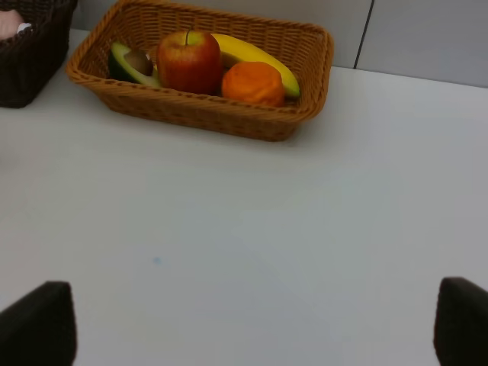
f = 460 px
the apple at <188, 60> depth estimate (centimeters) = 52.5
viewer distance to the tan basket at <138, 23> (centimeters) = 63.1
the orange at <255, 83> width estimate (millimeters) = 71
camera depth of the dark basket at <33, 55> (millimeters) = 538
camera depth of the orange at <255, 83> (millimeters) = 524
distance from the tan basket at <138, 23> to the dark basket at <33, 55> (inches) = 6.1
